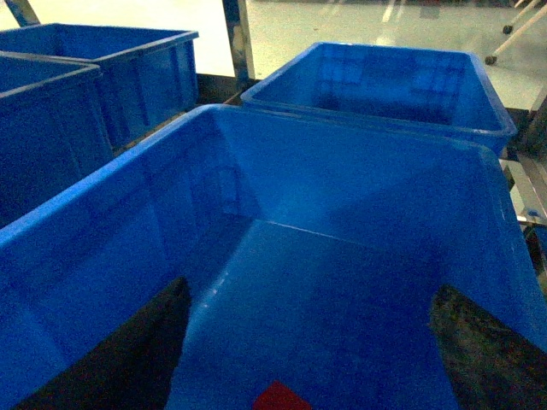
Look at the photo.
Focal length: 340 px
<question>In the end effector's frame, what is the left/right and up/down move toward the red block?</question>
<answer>1 cm to the left and 22 cm down</answer>
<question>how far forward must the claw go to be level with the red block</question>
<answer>about 10 cm</answer>
